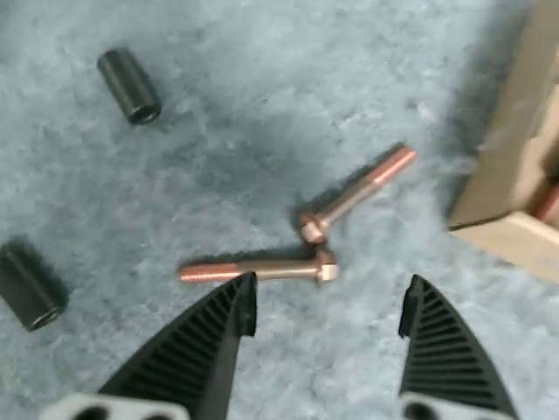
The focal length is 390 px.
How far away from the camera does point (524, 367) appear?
19.2 centimetres

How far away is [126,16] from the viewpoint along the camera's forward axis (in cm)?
20.9

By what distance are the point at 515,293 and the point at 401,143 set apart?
9.5 cm

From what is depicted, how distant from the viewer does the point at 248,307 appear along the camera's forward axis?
0.12 m

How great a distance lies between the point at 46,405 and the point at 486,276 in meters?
0.22

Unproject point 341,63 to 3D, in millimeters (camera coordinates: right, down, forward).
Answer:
(28, -80, 214)

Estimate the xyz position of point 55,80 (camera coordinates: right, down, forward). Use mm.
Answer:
(-119, -66, 201)

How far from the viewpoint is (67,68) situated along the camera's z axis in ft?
0.66

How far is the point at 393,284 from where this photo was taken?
0.20 m

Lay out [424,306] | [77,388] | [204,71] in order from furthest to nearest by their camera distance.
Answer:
[204,71] → [77,388] → [424,306]

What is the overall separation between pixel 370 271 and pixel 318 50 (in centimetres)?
12.1

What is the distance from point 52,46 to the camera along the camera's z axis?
0.668ft

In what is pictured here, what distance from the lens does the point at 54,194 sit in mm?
192

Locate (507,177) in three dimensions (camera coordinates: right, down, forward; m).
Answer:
(0.090, -0.014, 0.164)

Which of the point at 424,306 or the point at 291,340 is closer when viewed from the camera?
the point at 424,306

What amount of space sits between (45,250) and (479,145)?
0.22 meters

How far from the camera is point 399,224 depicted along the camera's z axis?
0.20 metres

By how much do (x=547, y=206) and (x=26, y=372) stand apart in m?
0.26

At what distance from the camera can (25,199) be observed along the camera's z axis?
19.0 cm

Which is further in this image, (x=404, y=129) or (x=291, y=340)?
(x=404, y=129)

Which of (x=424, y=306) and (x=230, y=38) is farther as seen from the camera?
(x=230, y=38)

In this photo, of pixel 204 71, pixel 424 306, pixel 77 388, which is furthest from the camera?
pixel 204 71

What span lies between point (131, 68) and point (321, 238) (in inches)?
4.91
